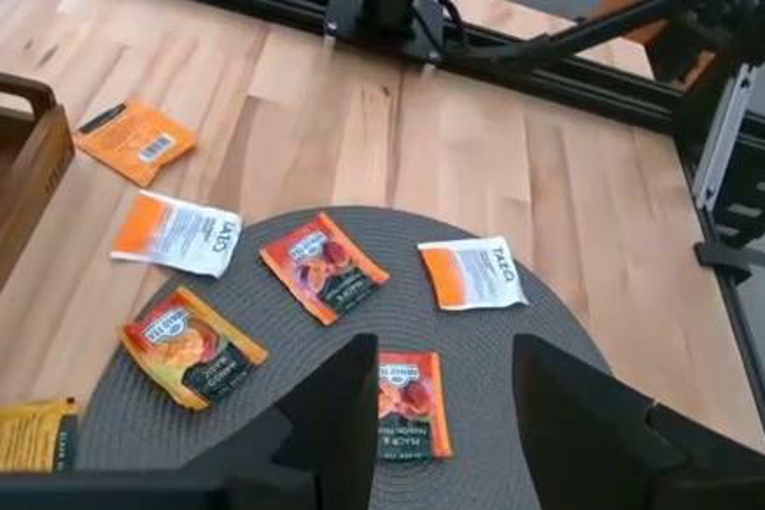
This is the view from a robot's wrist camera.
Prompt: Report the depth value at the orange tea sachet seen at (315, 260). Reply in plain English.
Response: From the viewpoint of this photo, the orange tea sachet seen at (315, 260) is 42.7 cm away.

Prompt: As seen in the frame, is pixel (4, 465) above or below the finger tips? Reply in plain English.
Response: Pixel (4, 465) appears below the finger tips in the frame.

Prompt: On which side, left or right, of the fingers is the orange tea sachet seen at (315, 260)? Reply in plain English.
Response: To grasp the orange tea sachet seen at (315, 260), the jaws have to slide left.

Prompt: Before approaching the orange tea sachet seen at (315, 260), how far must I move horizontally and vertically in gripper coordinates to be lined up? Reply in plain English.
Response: To center the orange tea sachet seen at (315, 260) on the tool axis, the gripper moves 7.2 cm left and 8.7 cm down.

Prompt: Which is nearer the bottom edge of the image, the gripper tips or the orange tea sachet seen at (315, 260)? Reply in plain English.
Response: The gripper tips are nearer the bottom of the image than the orange tea sachet seen at (315, 260).

